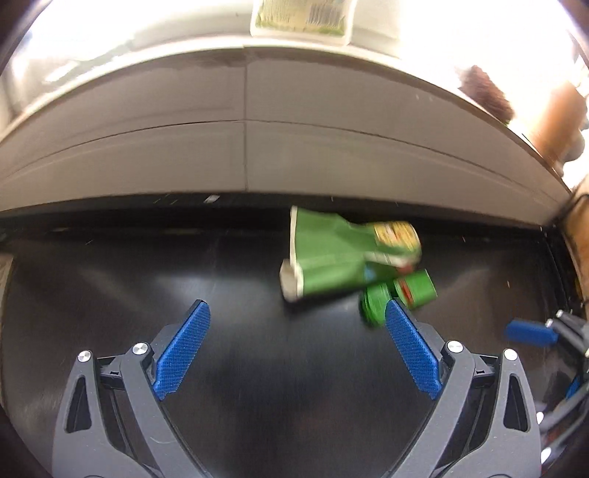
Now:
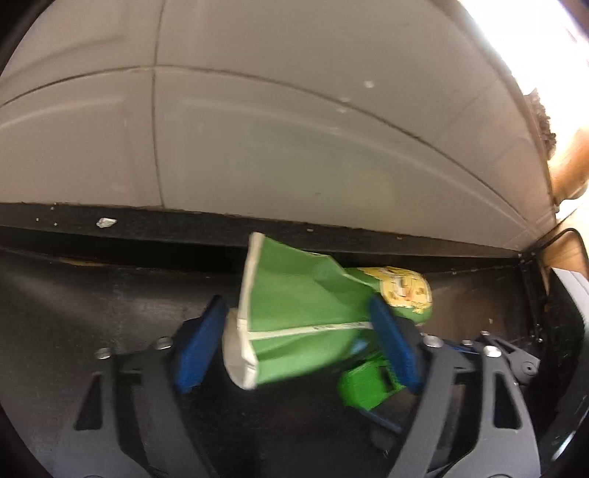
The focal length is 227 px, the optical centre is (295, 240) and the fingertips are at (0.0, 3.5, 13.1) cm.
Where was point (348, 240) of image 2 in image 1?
[358, 205]
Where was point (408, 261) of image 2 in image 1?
[408, 221]
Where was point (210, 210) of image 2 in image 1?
[274, 190]
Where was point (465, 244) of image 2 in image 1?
[470, 213]
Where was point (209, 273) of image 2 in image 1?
[275, 230]
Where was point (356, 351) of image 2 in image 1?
[368, 278]
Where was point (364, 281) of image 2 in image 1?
[364, 230]
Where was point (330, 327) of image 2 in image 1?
[345, 259]
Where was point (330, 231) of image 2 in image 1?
[346, 200]
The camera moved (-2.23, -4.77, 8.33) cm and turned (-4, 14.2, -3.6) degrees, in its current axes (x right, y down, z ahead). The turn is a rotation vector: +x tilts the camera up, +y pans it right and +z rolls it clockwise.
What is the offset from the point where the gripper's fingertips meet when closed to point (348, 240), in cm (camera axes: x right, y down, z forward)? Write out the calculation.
Match in image 1: (358, 205)
Lens distortion: small
With the camera's turn undone = (358, 205) rotated by (4, -14.2, 3.6) degrees = (303, 192)
Disparity in y = 192 - 240 = -48 px
Pixels from centre = 192 - 240 = -48 px
Depth = (focal length * move down - pixels from centre * move ahead) / disparity = (227 * (-4.77) - (-48) * 8.33) / (-48) = (-1082.79 - (-399.84)) / (-48) = -682.95 / (-48) = 14.2 cm
Right of the camera = (x - centre x) * depth / focal length = (348 - 295) * 14.2 / 227 = 3.3 cm
Down from the camera = (y - centre y) * depth / focal length = (240 - 240) * 14.2 / 227 = 0.0 cm
From the fingertips = (right, down, depth) - fingertips = (3.3, 0.0, 14.2) - (0.0, 3.5, 13.1) = (3.3, -3.5, 1.1) cm
Between the fingers? no
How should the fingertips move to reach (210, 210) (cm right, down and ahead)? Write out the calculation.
Match in image 1: (274, 190)
Lens distortion: small
With the camera's turn undone = (274, 190) rotated by (4, -14.2, 3.6) degrees = (218, 167)
Disparity in y = 167 - 210 = -43 px
Pixels from centre = 167 - 240 = -73 px
Depth = (focal length * move down - pixels from centre * move ahead) / disparity = (227 * (-4.77) - (-73) * 8.33) / (-43) = (-1082.79 - (-608.09)) / (-43) = -474.7 / (-43) = 11.0 cm
Right of the camera ~ -4.4 cm
Down from the camera ~ -1.5 cm
From the fingertips = (right, down, depth) - fingertips = (-4.4, -1.5, 11.0) - (0.0, 3.5, 13.1) = (-4.4, -5.0, -2.1) cm
Between the fingers? no
